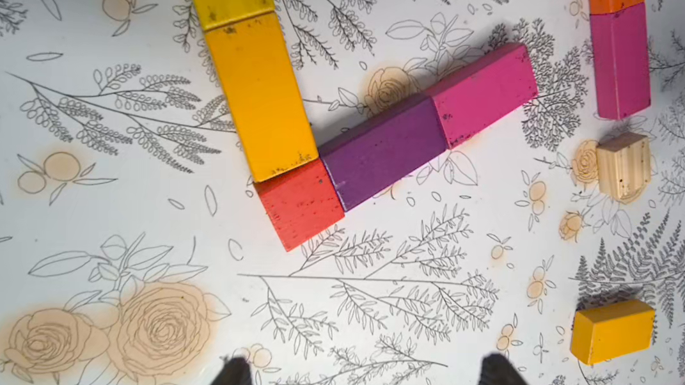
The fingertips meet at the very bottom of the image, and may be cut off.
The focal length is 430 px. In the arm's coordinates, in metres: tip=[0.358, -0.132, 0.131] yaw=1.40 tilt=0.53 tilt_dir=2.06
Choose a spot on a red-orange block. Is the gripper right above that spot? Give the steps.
Red-orange block: pixel (300, 201)
Where the gripper would land: (256, 214)
Error right in the picture ~ 0.017 m
Error up in the picture ~ 0.008 m
Picture right, in the arm's axes = (cos(yaw), sin(yaw)) = (cos(1.40), sin(1.40)) = (0.170, 0.985)
Picture up, in the arm's axes = (-sin(yaw), cos(yaw)) = (-0.985, 0.170)
Move = error right * picture right + error up * picture up = 0.017 * (0.170, 0.985) + 0.008 * (-0.985, 0.170) = (-0.005, 0.018) m
New position = tip + move = (0.358, -0.132) + (-0.005, 0.018) = (0.353, -0.114) m
Length of the move = sqrt((-0.005)**2 + 0.018**2) = 0.019 m
Lined up (within 0.02 m)? 0.019 < 0.02, so yes
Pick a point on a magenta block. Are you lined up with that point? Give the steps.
Magenta block: pixel (620, 30)
Where the gripper would land: (256, 214)
Error right in the picture ~ 0.205 m
Error up in the picture ~ 0.079 m
Picture right, in the arm's axes = (cos(yaw), sin(yaw)) = (cos(1.40), sin(1.40)) = (0.170, 0.985)
Picture up, in the arm's axes = (-sin(yaw), cos(yaw)) = (-0.985, 0.170)
Move = error right * picture right + error up * picture up = 0.205 * (0.170, 0.985) + 0.079 * (-0.985, 0.170) = (-0.043, 0.215) m
New position = tip + move = (0.358, -0.132) + (-0.043, 0.215) = (0.315, 0.083) m
Length of the move = sqrt((-0.043)**2 + 0.215**2) = 0.219 m
Lined up (within 0.02 m)? 0.219 >= 0.02, so no
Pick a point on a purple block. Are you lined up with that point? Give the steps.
Purple block: pixel (399, 139)
Where the gripper would land: (256, 214)
Error right in the picture ~ 0.065 m
Error up in the picture ~ 0.029 m
Picture right, in the arm's axes = (cos(yaw), sin(yaw)) = (cos(1.40), sin(1.40)) = (0.170, 0.985)
Picture up, in the arm's axes = (-sin(yaw), cos(yaw)) = (-0.985, 0.170)
Move = error right * picture right + error up * picture up = 0.065 * (0.170, 0.985) + 0.029 * (-0.985, 0.170) = (-0.018, 0.069) m
New position = tip + move = (0.358, -0.132) + (-0.018, 0.069) = (0.340, -0.063) m
Length of the move = sqrt((-0.018)**2 + 0.069**2) = 0.071 m
Lined up (within 0.02 m)? 0.071 >= 0.02, so no
